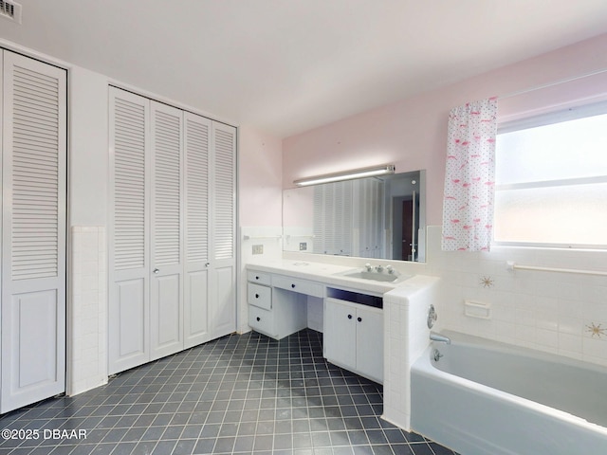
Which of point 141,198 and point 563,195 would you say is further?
point 141,198

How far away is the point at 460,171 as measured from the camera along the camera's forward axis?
1944mm

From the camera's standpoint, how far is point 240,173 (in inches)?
115

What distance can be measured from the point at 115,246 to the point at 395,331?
2.18 metres

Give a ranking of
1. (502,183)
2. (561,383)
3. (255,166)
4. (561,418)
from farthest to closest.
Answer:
(255,166) > (502,183) > (561,383) > (561,418)

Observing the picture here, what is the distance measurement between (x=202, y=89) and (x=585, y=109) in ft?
8.84

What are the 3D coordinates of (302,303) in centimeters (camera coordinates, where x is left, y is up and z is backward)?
(2, -89, -304)

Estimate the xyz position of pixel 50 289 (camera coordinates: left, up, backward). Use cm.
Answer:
(174, -43, -180)

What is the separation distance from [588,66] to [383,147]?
1.33m

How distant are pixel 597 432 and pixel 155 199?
2997mm

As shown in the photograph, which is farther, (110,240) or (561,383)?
(110,240)

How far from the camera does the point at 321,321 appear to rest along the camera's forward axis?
2986 millimetres

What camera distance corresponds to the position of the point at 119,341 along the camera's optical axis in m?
2.10

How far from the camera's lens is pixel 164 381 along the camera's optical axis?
2.04 meters

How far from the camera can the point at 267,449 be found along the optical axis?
1418 millimetres

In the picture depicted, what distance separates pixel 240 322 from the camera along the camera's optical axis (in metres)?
2.92

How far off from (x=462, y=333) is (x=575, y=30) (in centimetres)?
204

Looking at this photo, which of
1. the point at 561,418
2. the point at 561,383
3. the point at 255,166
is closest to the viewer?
the point at 561,418

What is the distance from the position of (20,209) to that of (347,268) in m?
2.53

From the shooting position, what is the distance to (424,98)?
221 cm

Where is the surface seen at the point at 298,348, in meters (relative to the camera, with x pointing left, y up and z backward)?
(0.05, -1.20, -2.59)

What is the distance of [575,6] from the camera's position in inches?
53.1

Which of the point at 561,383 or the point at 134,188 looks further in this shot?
the point at 134,188
